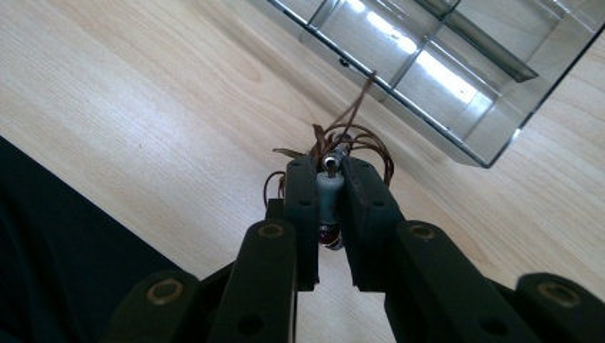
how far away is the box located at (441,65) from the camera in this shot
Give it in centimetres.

19.5 centimeters

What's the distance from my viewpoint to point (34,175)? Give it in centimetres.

21.8 centimeters

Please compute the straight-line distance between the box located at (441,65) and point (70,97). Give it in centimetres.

24.4 centimeters

